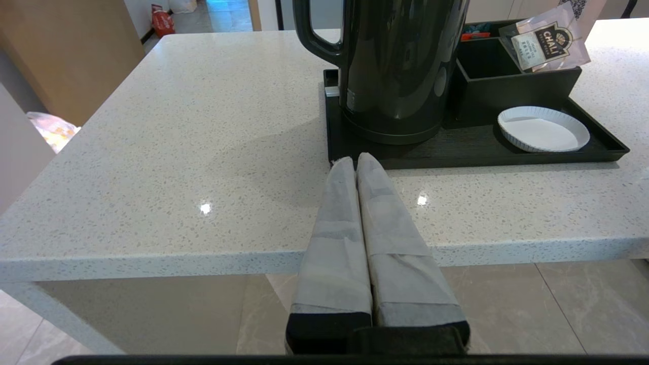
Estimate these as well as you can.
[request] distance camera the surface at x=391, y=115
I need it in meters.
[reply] Roughly 0.383 m from the viewpoint.
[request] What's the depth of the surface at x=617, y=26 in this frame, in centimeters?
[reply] Estimated at 71.5 cm.
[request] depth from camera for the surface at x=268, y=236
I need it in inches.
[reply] Maybe 13.3 in.
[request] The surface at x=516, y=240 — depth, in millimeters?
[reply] 326 mm.
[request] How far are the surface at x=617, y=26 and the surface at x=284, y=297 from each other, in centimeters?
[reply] 120.4 cm or so.
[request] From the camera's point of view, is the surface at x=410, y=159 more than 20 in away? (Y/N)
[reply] N
